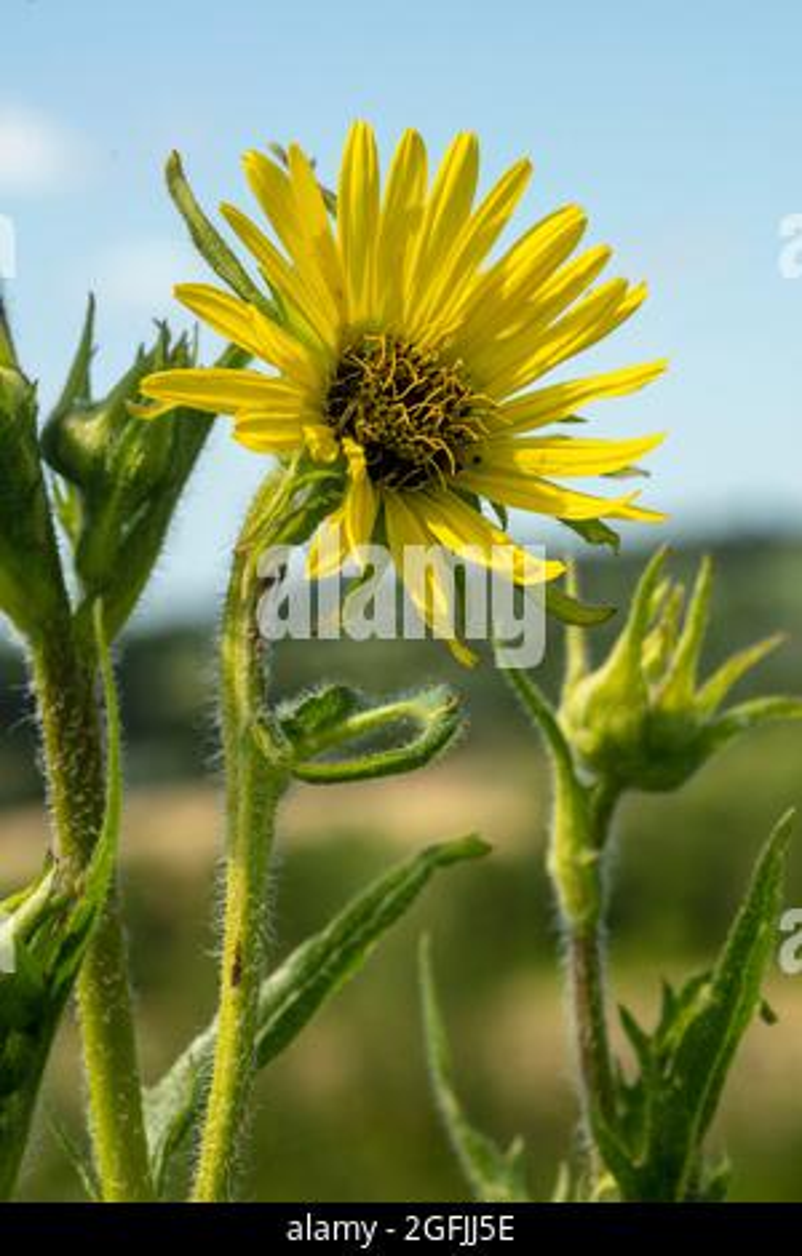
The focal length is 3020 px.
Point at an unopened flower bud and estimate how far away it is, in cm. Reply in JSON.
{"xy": [118, 471], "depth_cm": 43.2}
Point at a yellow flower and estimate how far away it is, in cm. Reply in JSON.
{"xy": [415, 354], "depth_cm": 44.1}
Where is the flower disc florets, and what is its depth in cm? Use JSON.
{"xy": [405, 410], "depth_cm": 44.2}
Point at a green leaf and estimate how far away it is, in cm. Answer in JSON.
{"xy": [298, 992], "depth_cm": 45.0}
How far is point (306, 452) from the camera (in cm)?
41.8
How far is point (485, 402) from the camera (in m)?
0.44
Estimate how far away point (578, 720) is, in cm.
50.4
